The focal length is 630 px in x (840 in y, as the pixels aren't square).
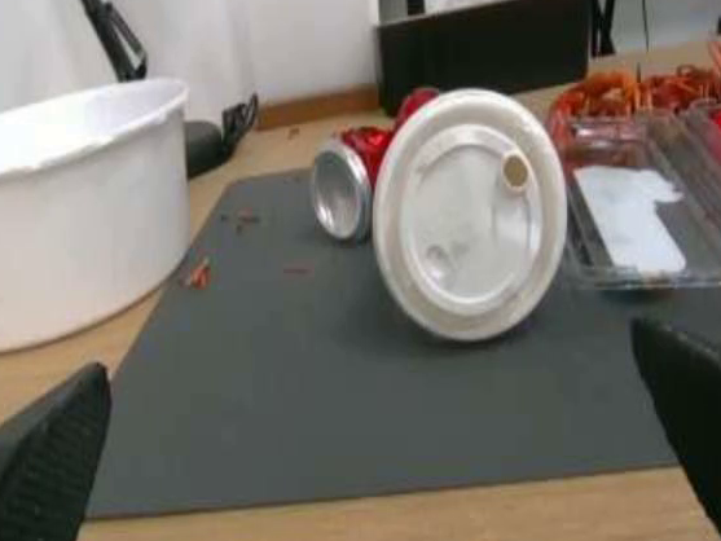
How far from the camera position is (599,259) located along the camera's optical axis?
1.110 feet

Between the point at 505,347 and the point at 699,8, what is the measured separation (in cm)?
288.0

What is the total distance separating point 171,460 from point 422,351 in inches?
5.01

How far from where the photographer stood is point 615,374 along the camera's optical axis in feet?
0.918

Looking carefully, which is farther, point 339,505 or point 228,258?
point 228,258

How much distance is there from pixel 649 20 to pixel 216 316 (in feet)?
9.165

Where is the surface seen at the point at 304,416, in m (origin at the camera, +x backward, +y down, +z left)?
(-0.288, 0.051, 0.026)

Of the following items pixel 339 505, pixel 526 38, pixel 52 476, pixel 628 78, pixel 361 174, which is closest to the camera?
pixel 52 476

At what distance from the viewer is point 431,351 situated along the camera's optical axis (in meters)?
0.317

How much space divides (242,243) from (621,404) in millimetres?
294

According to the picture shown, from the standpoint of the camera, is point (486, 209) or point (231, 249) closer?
point (486, 209)

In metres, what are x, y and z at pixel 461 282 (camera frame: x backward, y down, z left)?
(-0.301, 0.005, -0.046)

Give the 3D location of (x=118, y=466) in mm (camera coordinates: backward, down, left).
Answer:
(-277, 67, 110)

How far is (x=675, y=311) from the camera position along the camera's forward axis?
0.310 m

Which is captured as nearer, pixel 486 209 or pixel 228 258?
pixel 486 209

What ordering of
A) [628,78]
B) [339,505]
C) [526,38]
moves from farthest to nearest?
1. [526,38]
2. [628,78]
3. [339,505]

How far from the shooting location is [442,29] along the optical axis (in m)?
0.700

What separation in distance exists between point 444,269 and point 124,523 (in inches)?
6.49

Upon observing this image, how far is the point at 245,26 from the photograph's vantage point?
2.525ft

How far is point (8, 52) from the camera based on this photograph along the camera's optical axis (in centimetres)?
82.2

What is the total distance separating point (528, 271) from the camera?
29.8cm

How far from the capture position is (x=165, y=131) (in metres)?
0.409

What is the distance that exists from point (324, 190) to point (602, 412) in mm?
235
